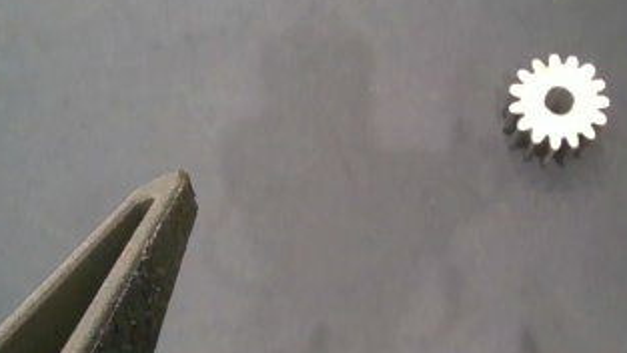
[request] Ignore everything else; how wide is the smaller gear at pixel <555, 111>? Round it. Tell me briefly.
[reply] The estimated width of the smaller gear at pixel <555, 111> is 2 inches.
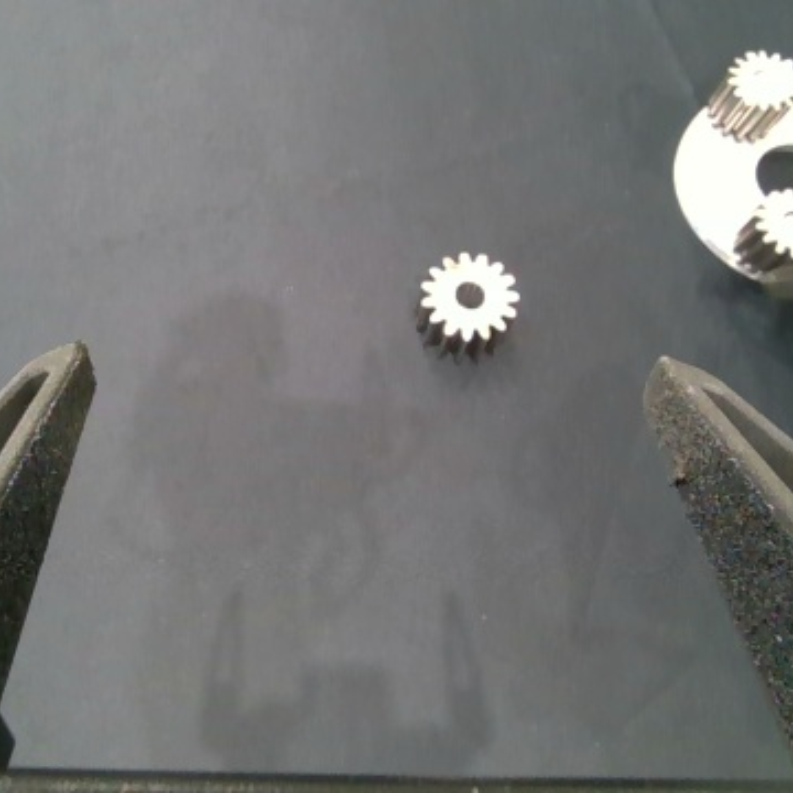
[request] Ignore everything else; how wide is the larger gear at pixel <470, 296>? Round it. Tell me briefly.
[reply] The estimated width of the larger gear at pixel <470, 296> is 2 inches.
